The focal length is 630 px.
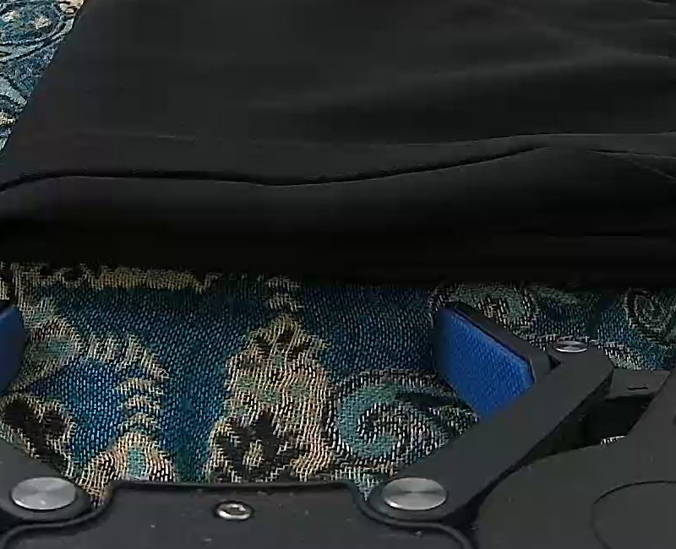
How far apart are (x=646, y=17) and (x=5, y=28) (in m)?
0.29

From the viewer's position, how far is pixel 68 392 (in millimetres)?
132

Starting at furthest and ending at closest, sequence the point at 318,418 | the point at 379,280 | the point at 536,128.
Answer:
1. the point at 536,128
2. the point at 379,280
3. the point at 318,418

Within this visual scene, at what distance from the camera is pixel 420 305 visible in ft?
0.54

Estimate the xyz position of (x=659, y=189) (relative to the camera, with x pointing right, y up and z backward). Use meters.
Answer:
(0.094, 0.020, -0.165)

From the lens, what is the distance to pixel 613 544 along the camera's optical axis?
0.06 meters

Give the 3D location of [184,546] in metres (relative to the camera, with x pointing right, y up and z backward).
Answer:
(-0.014, -0.027, -0.057)

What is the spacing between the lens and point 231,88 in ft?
0.61

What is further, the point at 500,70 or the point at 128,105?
the point at 500,70

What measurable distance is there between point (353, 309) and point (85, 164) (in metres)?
0.08

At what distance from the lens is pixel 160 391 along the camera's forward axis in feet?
0.45

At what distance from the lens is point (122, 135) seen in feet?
0.52

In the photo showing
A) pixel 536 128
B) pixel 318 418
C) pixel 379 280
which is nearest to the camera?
pixel 318 418

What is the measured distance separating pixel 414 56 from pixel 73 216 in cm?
13.5

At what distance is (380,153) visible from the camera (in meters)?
0.16

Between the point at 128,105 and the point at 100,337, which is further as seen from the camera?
the point at 128,105

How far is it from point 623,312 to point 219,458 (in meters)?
0.12

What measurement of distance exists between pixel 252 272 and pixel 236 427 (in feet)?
0.14

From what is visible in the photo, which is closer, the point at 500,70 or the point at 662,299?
the point at 662,299

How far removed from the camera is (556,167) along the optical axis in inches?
6.26

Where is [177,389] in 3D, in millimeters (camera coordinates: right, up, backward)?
(-35, -27, -138)

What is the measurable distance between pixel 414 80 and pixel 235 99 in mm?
60

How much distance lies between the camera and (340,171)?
15.7cm
